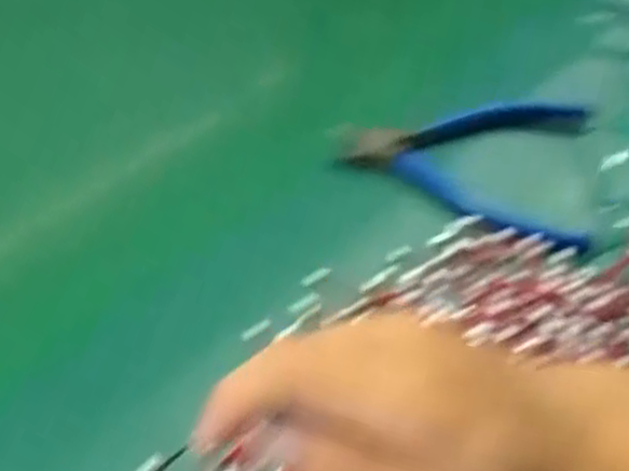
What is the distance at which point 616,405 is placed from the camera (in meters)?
0.27

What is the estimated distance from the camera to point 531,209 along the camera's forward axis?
17.42 inches

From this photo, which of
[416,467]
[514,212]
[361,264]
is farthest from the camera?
[361,264]

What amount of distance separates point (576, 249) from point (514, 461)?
0.605 ft

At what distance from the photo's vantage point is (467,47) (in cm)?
99.8

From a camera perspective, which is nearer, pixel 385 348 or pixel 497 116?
pixel 385 348

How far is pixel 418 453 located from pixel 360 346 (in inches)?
1.35

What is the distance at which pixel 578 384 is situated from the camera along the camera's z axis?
27.3 centimetres

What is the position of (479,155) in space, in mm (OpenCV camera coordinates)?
(91, -44, 458)

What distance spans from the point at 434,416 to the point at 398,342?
24 millimetres

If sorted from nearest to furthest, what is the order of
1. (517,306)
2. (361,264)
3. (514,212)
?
(517,306), (514,212), (361,264)

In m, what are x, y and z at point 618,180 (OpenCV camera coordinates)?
(0.164, -0.030, 0.448)

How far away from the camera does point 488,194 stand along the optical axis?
44.0 cm

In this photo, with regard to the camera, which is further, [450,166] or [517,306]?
[450,166]

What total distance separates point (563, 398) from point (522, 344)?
0.10 metres

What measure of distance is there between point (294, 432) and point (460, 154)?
0.25 metres

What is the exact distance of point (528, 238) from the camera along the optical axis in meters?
0.41

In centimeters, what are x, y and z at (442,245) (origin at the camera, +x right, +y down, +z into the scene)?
(6.4, 0.5, 41.7)

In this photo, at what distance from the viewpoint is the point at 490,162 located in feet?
1.50

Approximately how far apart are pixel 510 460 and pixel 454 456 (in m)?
0.02

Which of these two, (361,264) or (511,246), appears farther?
(361,264)

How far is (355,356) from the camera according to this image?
0.24 meters

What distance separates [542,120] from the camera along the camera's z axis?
480mm
